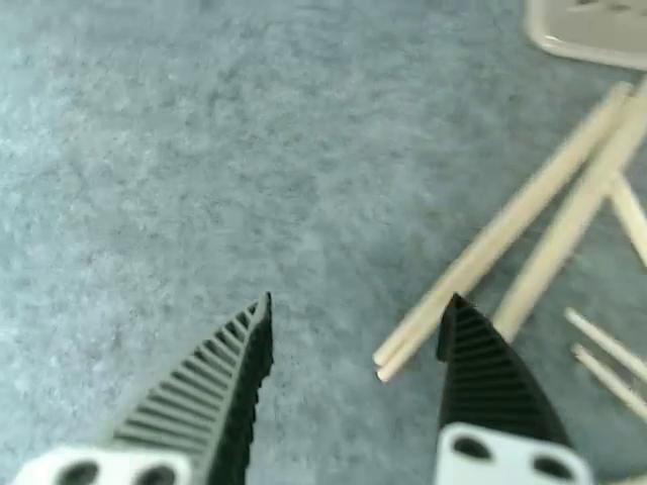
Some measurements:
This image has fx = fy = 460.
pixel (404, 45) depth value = 8.9 in
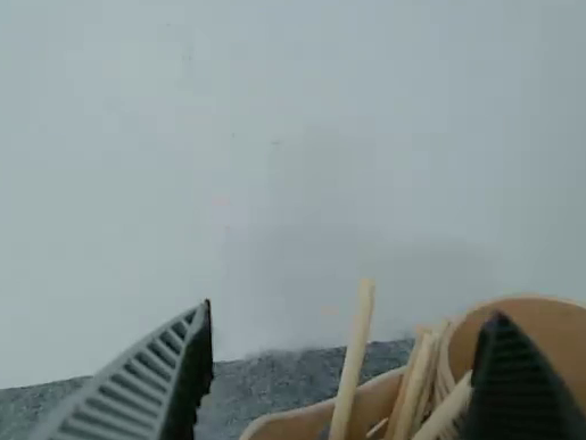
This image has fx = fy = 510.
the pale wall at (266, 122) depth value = 11.6 in
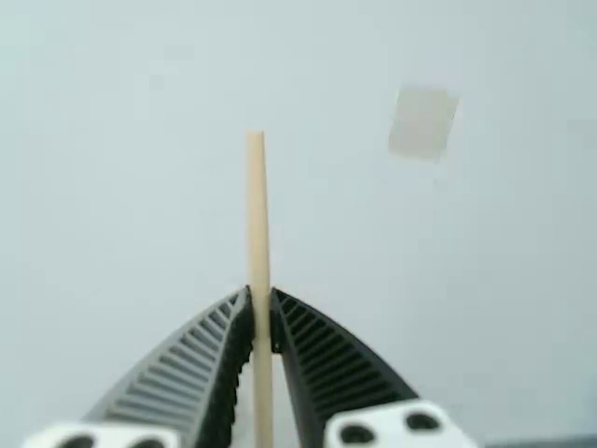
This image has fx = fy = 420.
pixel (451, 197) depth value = 15.8 in
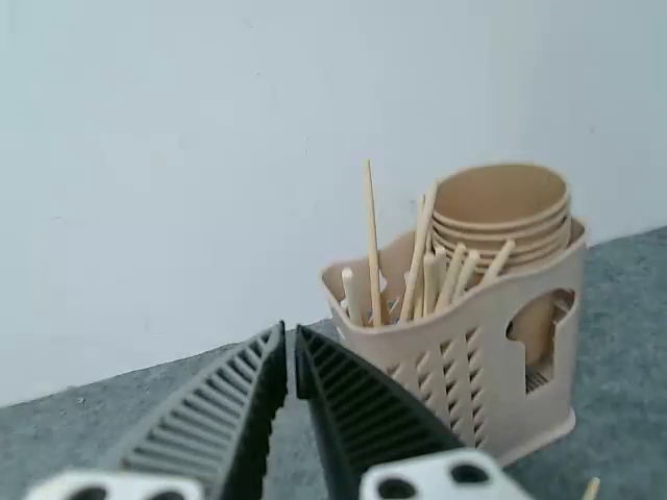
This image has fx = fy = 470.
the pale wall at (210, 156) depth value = 16.2 in
